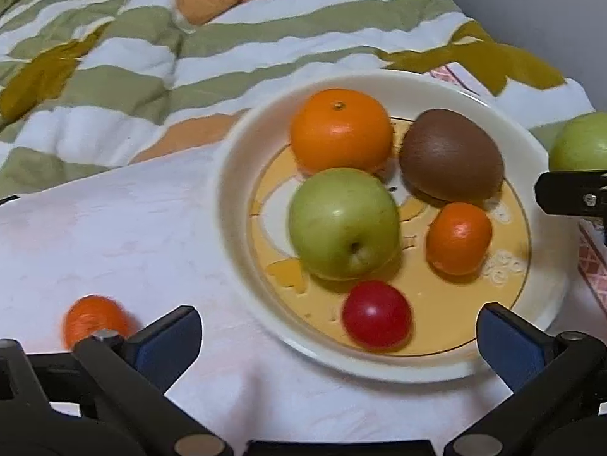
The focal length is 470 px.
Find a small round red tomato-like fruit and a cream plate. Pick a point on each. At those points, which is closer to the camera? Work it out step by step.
Small round red tomato-like fruit: pixel (377, 312), depth ≈ 20.8 cm
Cream plate: pixel (528, 270), depth ≈ 25.2 cm
Compare the depths: 20.8 < 25.2
Closer: small round red tomato-like fruit
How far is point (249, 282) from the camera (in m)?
0.216
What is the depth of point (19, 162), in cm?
45.1
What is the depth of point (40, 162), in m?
0.460
